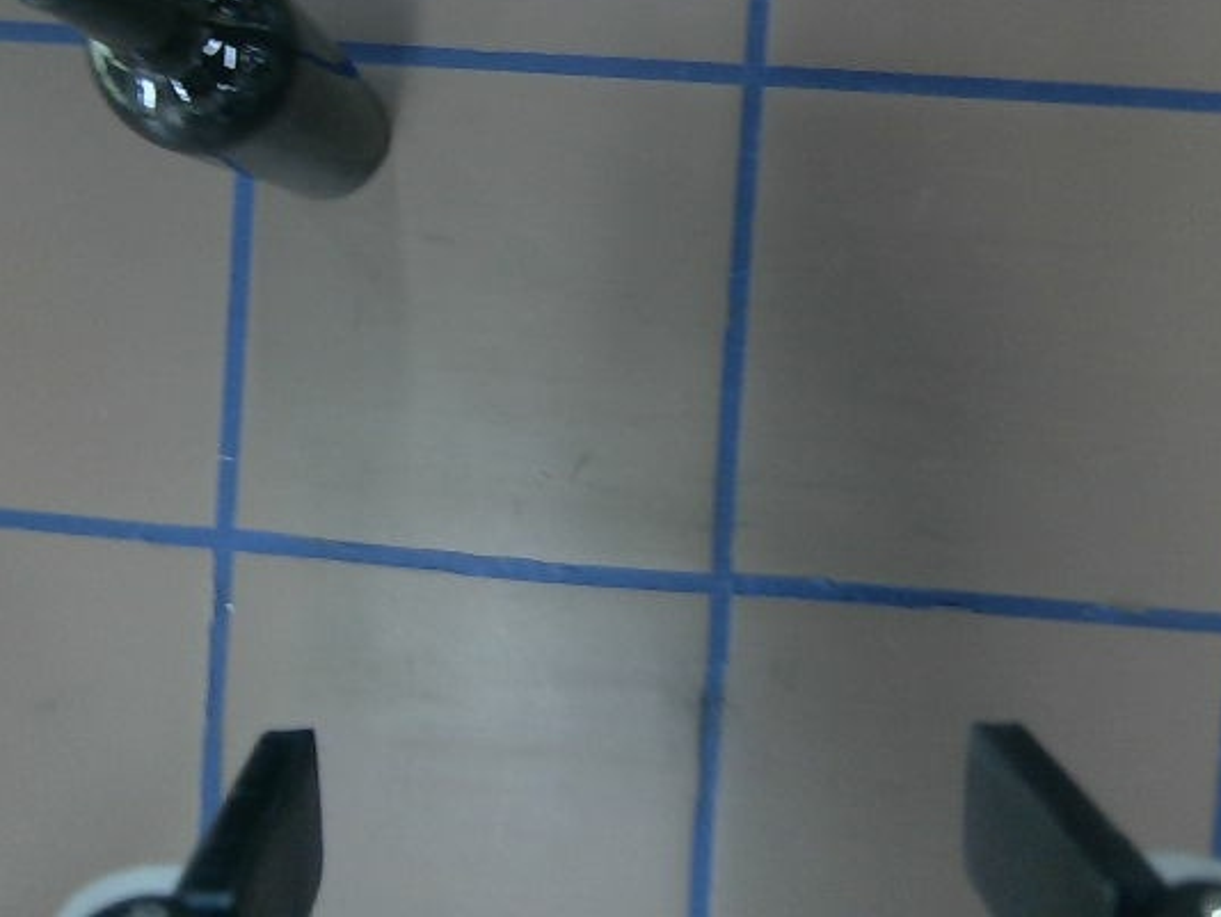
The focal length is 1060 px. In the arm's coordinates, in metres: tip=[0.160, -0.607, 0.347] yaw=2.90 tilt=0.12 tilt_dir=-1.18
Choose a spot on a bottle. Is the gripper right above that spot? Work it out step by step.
Bottle: pixel (204, 53)
Going straight down, the gripper lands at: (629, 482)
Error right in the picture ≈ -0.130 m
Error up in the picture ≈ 0.155 m
Picture right, in the arm's axes = (cos(yaw), sin(yaw)) = (cos(2.90), sin(2.90)) = (-0.971, 0.239)
Picture up, in the arm's axes = (-sin(yaw), cos(yaw)) = (-0.239, -0.971)
Move = error right × picture right + error up × picture up = -0.130 × (-0.971, 0.239) + 0.155 × (-0.239, -0.971) = (0.089, -0.182) m
Goal = tip + move = (0.160, -0.607) + (0.089, -0.182) = (0.249, -0.789) m
Distance to move = √(0.089² + (-0.182)²) = 0.203 m
Lined up (within 0.02 m)? 0.203 ≥ 0.02, so no
